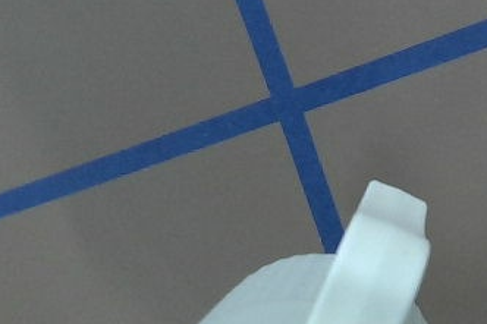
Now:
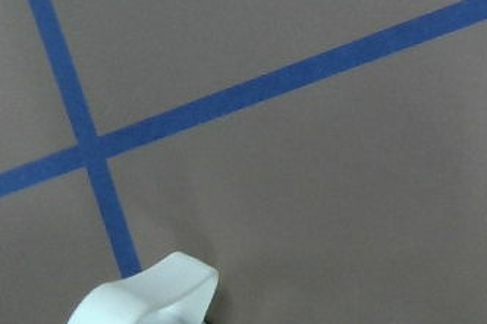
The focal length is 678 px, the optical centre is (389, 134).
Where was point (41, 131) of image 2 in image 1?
[229, 82]
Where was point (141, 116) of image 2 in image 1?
[345, 65]
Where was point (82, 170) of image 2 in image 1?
[276, 125]
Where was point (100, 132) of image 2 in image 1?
[297, 84]
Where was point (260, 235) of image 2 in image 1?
[480, 194]
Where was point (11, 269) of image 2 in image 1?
[192, 233]
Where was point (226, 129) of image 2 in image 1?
[443, 79]
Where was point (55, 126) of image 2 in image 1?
[245, 77]
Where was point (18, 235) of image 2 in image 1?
[201, 196]
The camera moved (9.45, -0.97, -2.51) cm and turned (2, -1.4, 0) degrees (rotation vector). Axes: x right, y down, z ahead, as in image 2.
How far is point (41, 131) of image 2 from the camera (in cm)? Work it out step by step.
Match in image 1: (229, 82)
Lens distortion: small
Without the rotation = (229, 82) rotated by (-2, 1.4, 0) degrees = (247, 106)
Shift in x = 247 - 41 = 206 px
Pixels from centre = 247 - 389 = -142 px
Depth = (focal length * move right - pixels from centre * move ahead) / shift = (678 * 9.45 - (-142) * (-2.51)) / 206 = (6407.1 - 356.42) / 206 = 6050.68 / 206 = 29.4 cm
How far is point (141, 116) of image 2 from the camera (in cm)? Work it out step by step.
Match in image 1: (345, 65)
Lens distortion: small
Without the rotation = (345, 65) rotated by (-2, 1.4, 0) degrees = (362, 89)
Shift in x = 362 - 141 = 221 px
Pixels from centre = 362 - 389 = -27 px
Depth = (focal length * move right - pixels from centre * move ahead) / shift = (678 * 9.45 - (-27) * (-2.51)) / 221 = (6407.1 - 67.77) / 221 = 6339.33 / 221 = 28.7 cm
